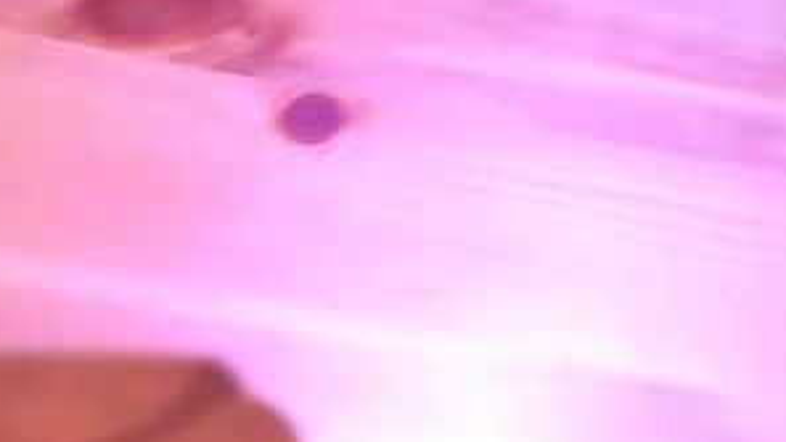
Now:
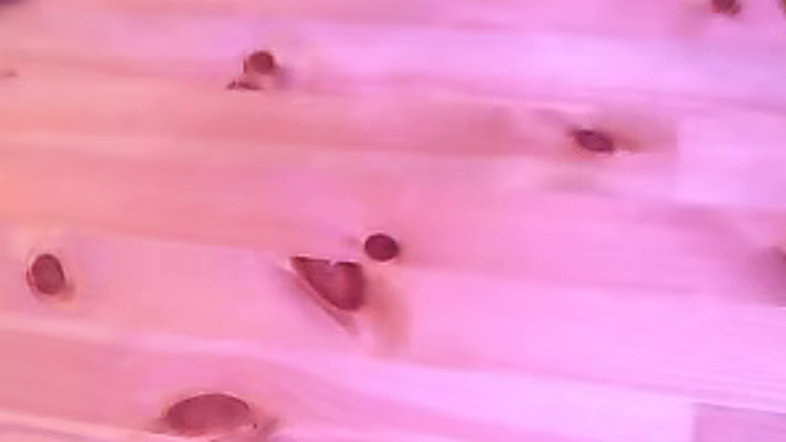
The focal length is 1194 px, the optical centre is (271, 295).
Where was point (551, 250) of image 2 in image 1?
out of view
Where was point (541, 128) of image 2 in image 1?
out of view
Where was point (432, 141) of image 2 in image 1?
out of view
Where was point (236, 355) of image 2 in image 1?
out of view
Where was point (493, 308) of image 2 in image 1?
out of view
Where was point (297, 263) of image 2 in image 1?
out of view
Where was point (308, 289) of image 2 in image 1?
out of view
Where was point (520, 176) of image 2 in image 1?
out of view
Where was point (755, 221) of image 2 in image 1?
out of view
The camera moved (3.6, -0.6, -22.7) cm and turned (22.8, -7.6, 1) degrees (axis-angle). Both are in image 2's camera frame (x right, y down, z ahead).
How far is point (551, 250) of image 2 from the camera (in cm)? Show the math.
Same point in image 1: out of view, so can't triangulate
Depth by eye ≈ 50.2 cm
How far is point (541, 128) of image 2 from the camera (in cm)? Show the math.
Same point in image 1: out of view, so can't triangulate
Depth by eye ≈ 53.8 cm
